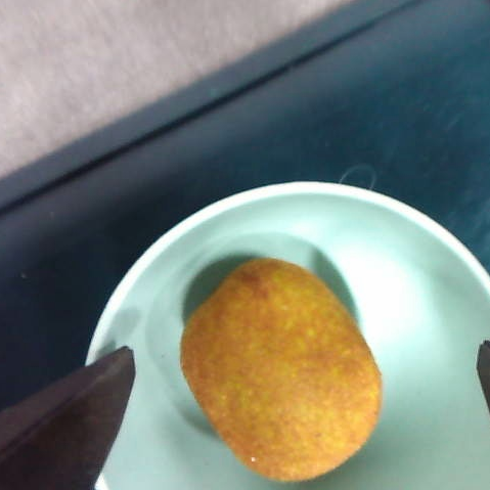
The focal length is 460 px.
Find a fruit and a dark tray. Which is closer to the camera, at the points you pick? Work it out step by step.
Fruit: at (279, 369), depth ≈ 14.2 cm
Dark tray: at (279, 131), depth ≈ 19.1 cm
Comparison: 14.2 < 19.1
Answer: fruit
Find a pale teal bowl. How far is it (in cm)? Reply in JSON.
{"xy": [434, 307], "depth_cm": 16.5}
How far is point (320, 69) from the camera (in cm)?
19.2
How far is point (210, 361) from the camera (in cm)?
14.6
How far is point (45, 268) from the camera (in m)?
0.184
